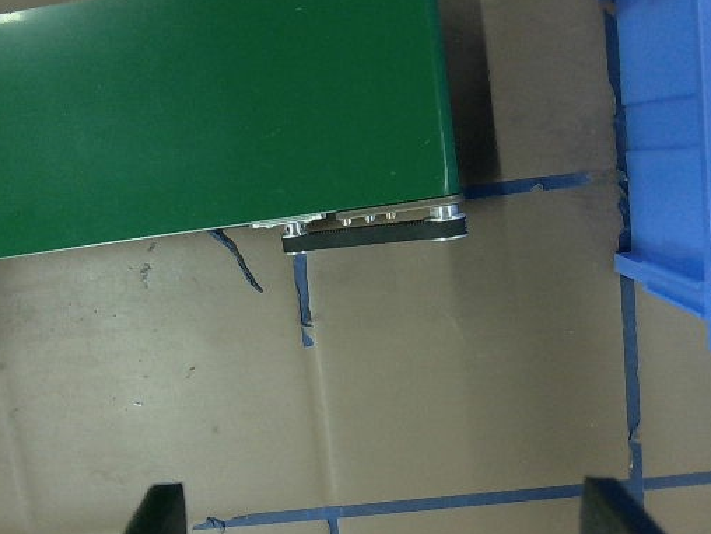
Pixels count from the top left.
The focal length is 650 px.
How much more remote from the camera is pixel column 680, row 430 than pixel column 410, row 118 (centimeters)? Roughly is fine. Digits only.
11

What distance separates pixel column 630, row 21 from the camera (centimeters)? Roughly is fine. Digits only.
43

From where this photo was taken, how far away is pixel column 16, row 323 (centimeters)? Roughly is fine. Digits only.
49

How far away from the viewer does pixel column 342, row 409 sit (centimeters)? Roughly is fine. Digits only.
50

